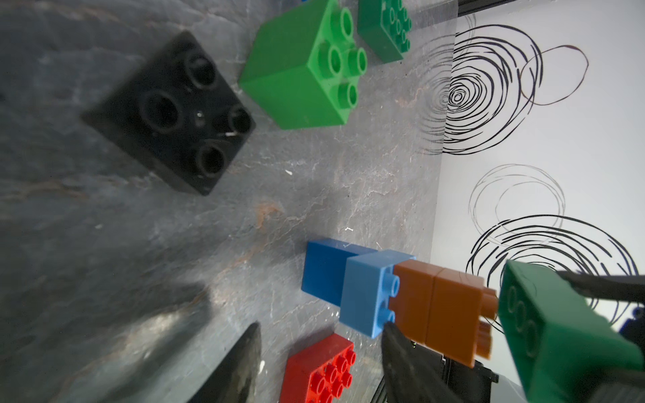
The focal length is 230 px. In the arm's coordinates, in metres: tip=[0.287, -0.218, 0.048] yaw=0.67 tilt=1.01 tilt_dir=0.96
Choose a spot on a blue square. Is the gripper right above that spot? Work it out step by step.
Blue square: at (370, 284)
Going straight down, the gripper lands at: (254, 297)
Error right in the picture ≈ 0.026 m
Error up in the picture ≈ 0.012 m
Picture right, in the arm's axes = (cos(yaw), sin(yaw)) = (cos(0.67), sin(0.67)) = (0.784, 0.621)
Picture up, in the arm's axes = (-sin(yaw), cos(yaw)) = (-0.621, 0.784)
Move = error right · picture right + error up · picture up = 0.026 · (0.784, 0.621) + 0.012 · (-0.621, 0.784) = (0.013, 0.026) m
Target = tip + move = (0.287, -0.218) + (0.013, 0.026) = (0.300, -0.192) m
Length of the move = √(0.013² + 0.026²) = 0.029 m
Lined up (within 0.02 m)? 0.029 ≥ 0.02, so no
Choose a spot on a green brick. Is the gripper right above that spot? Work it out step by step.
Green brick: at (305, 68)
Going straight down, the gripper lands at: (254, 297)
Error right in the picture ≈ 0.000 m
Error up in the picture ≈ 0.095 m
Picture right, in the arm's axes = (cos(yaw), sin(yaw)) = (cos(0.67), sin(0.67)) = (0.784, 0.621)
Picture up, in the arm's axes = (-sin(yaw), cos(yaw)) = (-0.621, 0.784)
Move = error right · picture right + error up · picture up = 0.000 · (0.784, 0.621) + 0.095 · (-0.621, 0.784) = (-0.059, 0.074) m
Target = tip + move = (0.287, -0.218) + (-0.059, 0.074) = (0.228, -0.144) m
Length of the move = √((-0.059)² + 0.074²) = 0.095 m
Lined up (within 0.02 m)? 0.095 ≥ 0.02, so no
